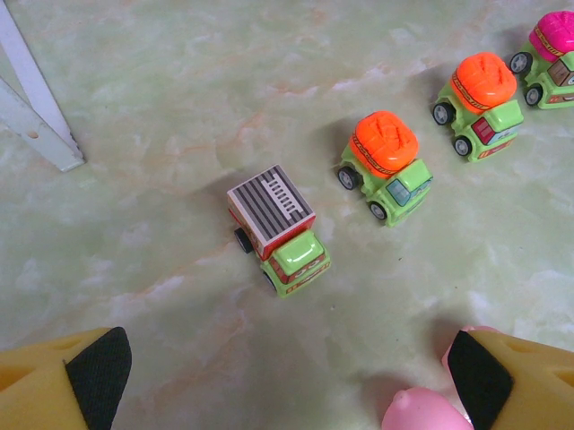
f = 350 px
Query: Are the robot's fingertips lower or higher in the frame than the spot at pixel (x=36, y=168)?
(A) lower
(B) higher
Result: A
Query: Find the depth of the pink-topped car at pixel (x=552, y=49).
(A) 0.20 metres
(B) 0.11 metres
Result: A
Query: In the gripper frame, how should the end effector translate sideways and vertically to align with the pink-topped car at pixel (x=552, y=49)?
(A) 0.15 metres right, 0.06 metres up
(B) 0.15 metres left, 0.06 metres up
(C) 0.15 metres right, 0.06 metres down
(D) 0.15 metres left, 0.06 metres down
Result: A
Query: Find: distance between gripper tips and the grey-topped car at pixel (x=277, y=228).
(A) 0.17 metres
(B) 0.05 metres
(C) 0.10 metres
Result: B
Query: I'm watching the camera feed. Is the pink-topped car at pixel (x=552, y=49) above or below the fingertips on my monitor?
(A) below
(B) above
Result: B
